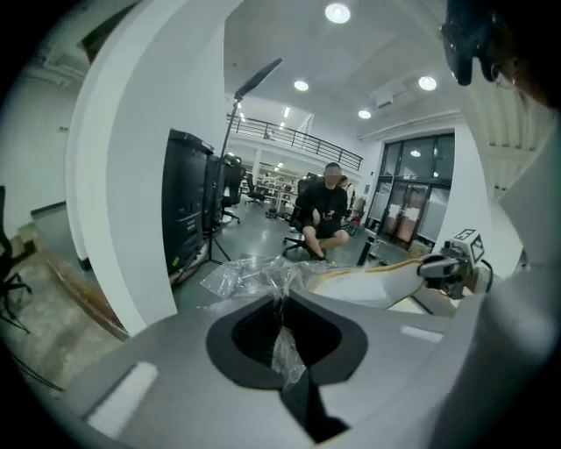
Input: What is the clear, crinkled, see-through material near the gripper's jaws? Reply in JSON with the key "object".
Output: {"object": "clear plastic wrap or bag"}
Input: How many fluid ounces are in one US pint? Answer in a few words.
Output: 16 US fluid ounces
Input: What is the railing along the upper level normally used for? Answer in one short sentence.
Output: It is used to keep people from falling off the upper level.
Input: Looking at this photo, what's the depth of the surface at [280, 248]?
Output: Roughly 1.86 m.
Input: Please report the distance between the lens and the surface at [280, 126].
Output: Maybe 5.05 m.
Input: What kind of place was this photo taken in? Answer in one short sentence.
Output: It was taken indoors, in a large workspace with white walls and an upper level.
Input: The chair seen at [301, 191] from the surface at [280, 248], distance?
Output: About 0.84 m, straight-line.
